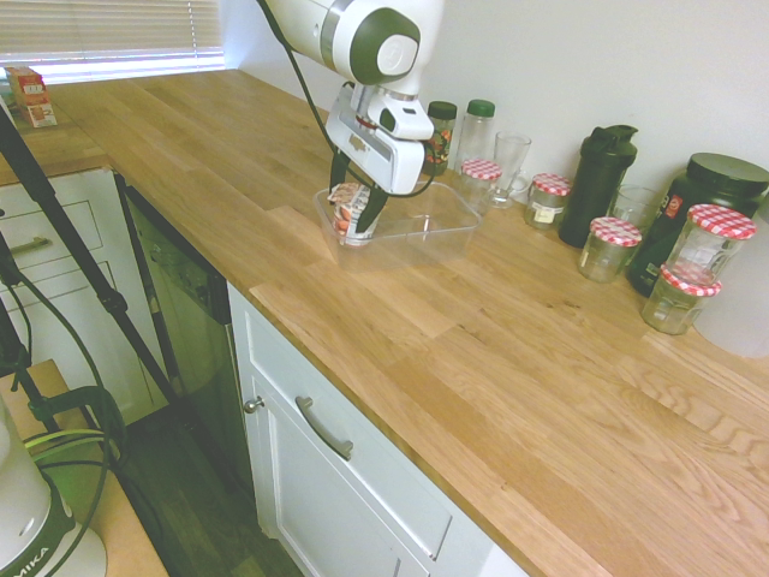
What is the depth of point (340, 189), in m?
0.780
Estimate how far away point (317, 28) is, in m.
0.530
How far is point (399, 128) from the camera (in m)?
0.604
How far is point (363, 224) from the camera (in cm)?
72.9
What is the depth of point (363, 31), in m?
0.504
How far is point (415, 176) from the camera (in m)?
0.652
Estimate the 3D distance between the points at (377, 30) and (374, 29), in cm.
0.4
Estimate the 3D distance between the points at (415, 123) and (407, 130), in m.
0.017
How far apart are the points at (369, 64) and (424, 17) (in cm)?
10.7
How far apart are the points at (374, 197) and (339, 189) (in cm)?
10.6
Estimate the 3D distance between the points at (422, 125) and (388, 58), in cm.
10.9
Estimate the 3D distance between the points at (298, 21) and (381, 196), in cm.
24.9
